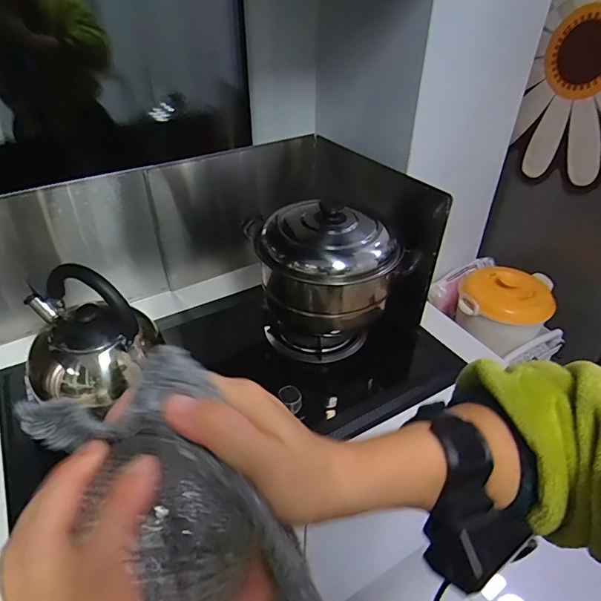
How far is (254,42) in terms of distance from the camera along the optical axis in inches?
35.83

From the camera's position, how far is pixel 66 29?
4.944 feet

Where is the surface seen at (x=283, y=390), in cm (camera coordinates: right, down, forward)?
(-2.9, 14.9, 73.0)

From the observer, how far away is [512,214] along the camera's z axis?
1313mm

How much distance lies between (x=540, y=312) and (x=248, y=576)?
0.875 m

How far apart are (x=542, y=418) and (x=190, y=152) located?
1613 millimetres

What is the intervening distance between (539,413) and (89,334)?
572mm

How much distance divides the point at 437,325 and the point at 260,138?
58.7 centimetres

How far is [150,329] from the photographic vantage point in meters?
0.697

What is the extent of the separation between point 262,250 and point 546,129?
0.662 m

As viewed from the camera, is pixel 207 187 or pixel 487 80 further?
pixel 207 187

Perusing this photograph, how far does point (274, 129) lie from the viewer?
101.8 cm

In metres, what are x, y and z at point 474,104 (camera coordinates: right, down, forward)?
(0.421, -0.475, 1.067)

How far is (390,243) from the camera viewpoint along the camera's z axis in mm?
787

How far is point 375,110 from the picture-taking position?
2.928 ft

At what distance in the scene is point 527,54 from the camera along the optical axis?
0.894 meters

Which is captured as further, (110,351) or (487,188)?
(487,188)

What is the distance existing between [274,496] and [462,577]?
0.368ft

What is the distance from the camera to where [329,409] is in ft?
3.048

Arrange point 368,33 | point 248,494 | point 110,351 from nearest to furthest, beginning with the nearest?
point 248,494, point 110,351, point 368,33

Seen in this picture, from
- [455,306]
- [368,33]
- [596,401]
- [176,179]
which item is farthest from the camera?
[176,179]

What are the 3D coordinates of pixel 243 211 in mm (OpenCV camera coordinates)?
(-153, -240, 1191)

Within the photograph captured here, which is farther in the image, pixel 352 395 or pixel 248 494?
pixel 352 395
